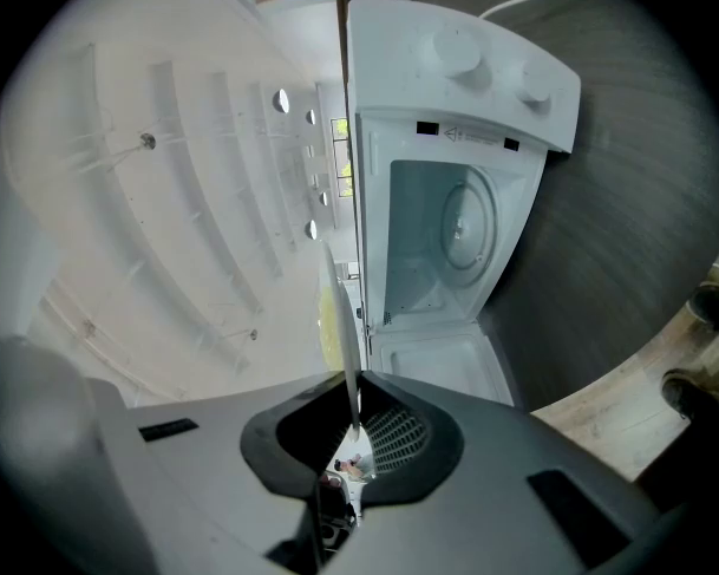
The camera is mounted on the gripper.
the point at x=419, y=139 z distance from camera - 0.14 m
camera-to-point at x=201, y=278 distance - 2.64 m
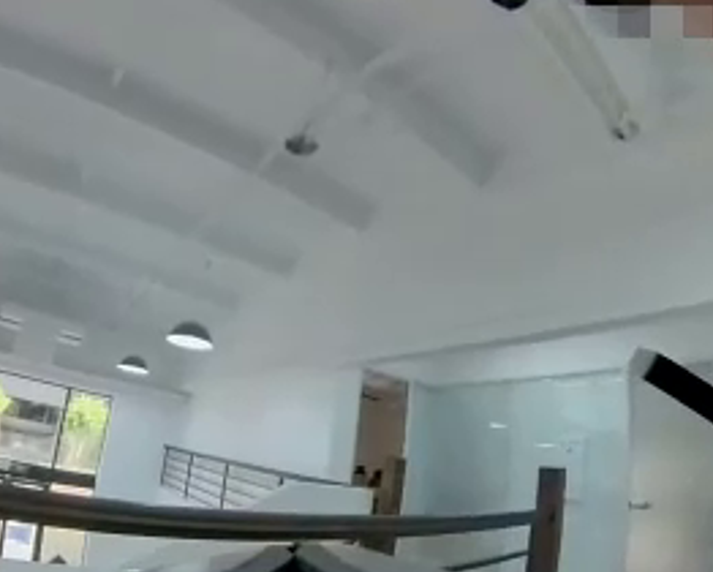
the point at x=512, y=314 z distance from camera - 3.14 m
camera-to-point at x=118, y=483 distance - 5.93 m
